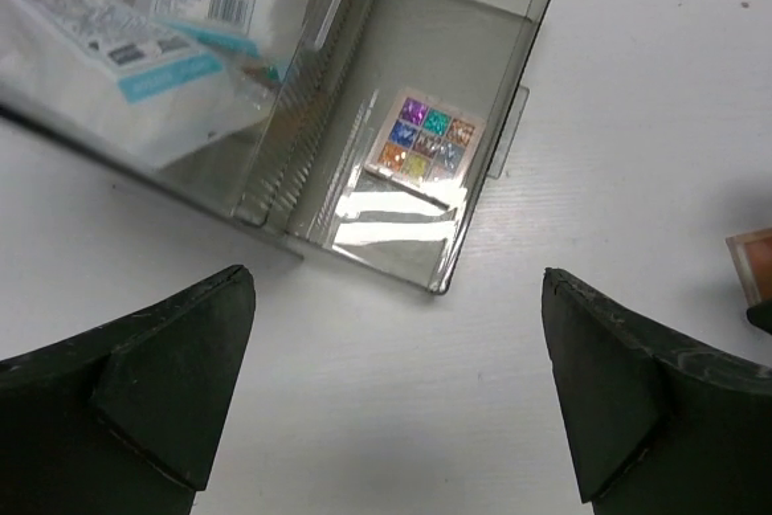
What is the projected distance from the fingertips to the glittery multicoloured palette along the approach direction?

0.214 meters

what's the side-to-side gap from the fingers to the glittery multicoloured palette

0.013 meters to the right

